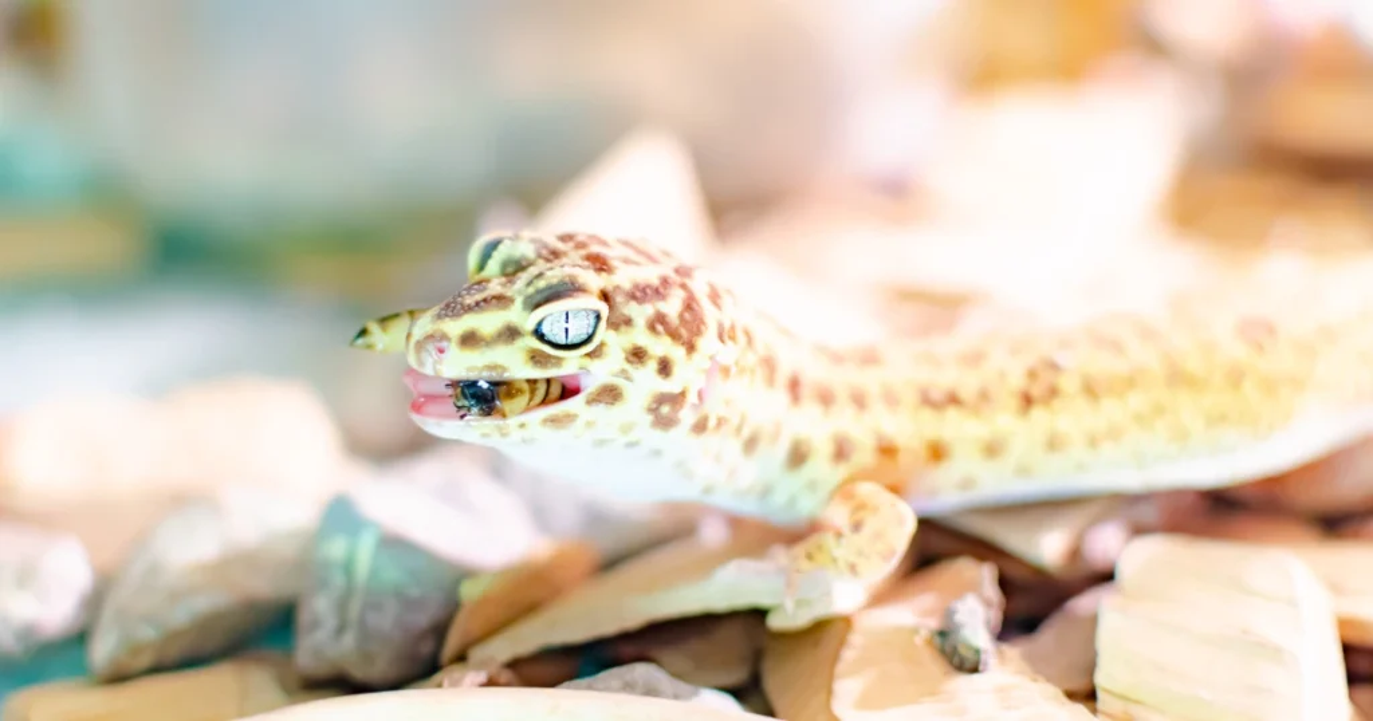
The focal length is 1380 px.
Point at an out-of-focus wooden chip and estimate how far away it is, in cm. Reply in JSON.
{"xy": [650, 595], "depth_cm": 10.9}
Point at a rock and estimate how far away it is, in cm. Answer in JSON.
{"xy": [400, 572], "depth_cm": 11.0}
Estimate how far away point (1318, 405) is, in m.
0.126
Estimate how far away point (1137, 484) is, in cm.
12.3
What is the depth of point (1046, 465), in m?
0.119
